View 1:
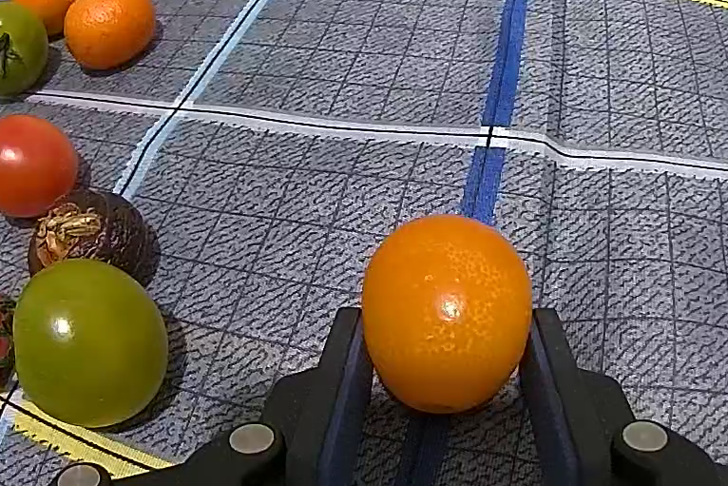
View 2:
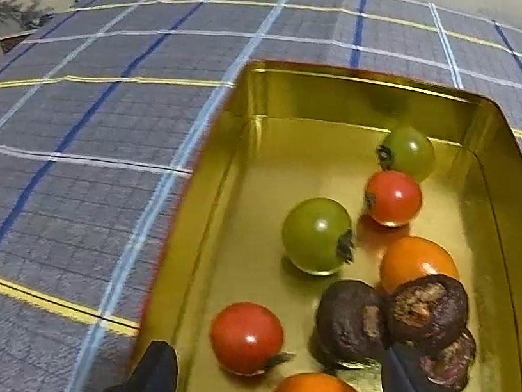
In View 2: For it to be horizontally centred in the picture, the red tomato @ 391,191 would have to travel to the left.
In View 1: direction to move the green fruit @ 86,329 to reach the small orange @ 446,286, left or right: right
